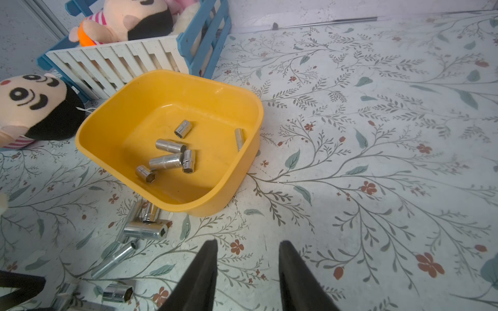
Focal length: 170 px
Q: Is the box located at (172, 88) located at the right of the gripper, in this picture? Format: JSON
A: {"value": false}
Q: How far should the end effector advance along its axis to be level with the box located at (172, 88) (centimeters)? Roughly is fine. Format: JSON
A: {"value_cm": 26}
